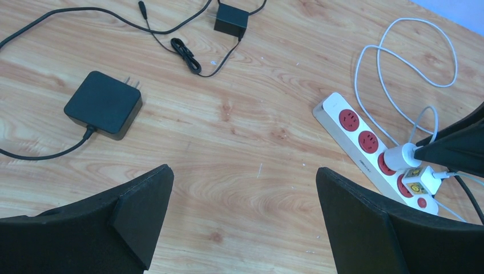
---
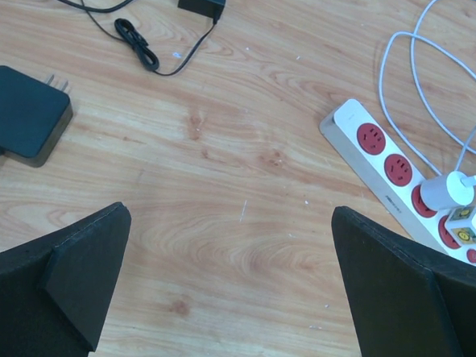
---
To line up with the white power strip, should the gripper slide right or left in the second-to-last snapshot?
right
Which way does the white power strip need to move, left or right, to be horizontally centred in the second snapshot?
left
